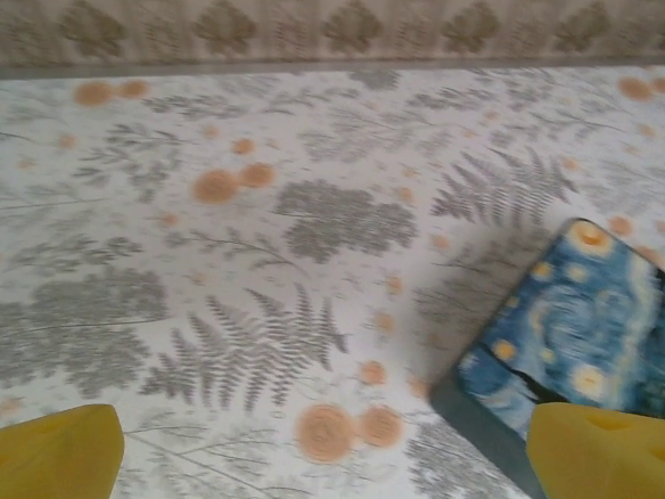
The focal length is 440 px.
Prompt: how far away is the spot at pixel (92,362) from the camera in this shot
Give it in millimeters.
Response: 330 millimeters.

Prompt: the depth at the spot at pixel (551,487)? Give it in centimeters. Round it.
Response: 9 centimeters.

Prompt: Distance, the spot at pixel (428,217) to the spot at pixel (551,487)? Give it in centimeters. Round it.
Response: 34 centimeters.

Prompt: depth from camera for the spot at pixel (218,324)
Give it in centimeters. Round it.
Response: 35 centimeters.

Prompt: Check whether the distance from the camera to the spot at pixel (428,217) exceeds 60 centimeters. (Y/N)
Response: N.

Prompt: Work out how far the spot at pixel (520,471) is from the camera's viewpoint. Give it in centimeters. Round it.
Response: 28 centimeters.

